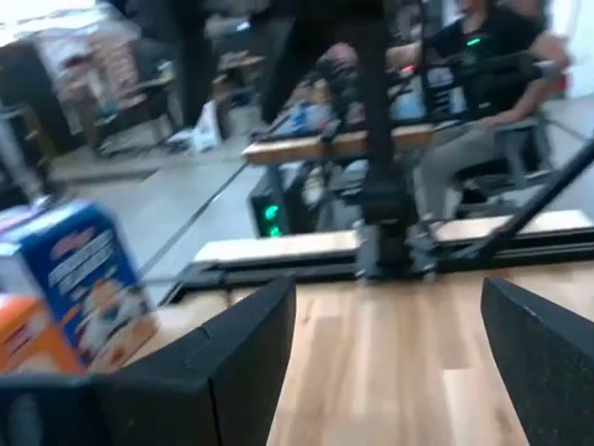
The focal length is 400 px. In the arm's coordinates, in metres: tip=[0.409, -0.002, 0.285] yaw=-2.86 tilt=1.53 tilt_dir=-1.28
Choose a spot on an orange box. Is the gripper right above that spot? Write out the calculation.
Orange box: pixel (12, 341)
Where the gripper would land: below the picture
Gap right in the picture ≈ -0.171 m
Gap up in the picture ≈ 0.049 m
Picture right, in the arm's axes = (cos(yaw), sin(yaw)) = (cos(-2.86), sin(-2.86)) = (-0.961, -0.278)
Picture up, in the arm's axes = (-sin(yaw), cos(yaw)) = (0.278, -0.961)
Move = gap right × picture right + gap up × picture up = -0.171 × (-0.961, -0.278) + 0.049 × (0.278, -0.961) = (0.178, 0.000) m
Goal = tip + move = (0.409, -0.002) + (0.178, 0.000) = (0.587, -0.002) m
Length of the move = √(0.178² + 0.000²) = 0.178 m
Lined up (within 0.02 m)? 0.178 ≥ 0.02, so no
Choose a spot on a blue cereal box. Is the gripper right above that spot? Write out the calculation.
Blue cereal box: pixel (60, 260)
Where the gripper would land: below the picture
Gap right in the picture ≈ -0.226 m
Gap up in the picture ≈ 0.152 m
Picture right, in the arm's axes = (cos(yaw), sin(yaw)) = (cos(-2.86), sin(-2.86)) = (-0.961, -0.278)
Picture up, in the arm's axes = (-sin(yaw), cos(yaw)) = (0.278, -0.961)
Move = gap right × picture right + gap up × picture up = -0.226 × (-0.961, -0.278) + 0.152 × (0.278, -0.961) = (0.259, -0.083) m
Goal = tip + move = (0.409, -0.002) + (0.259, -0.083) = (0.668, -0.085) m
Length of the move = √(0.259² + (-0.083)²) = 0.272 m
Lined up (within 0.02 m)? 0.272 ≥ 0.02, so no
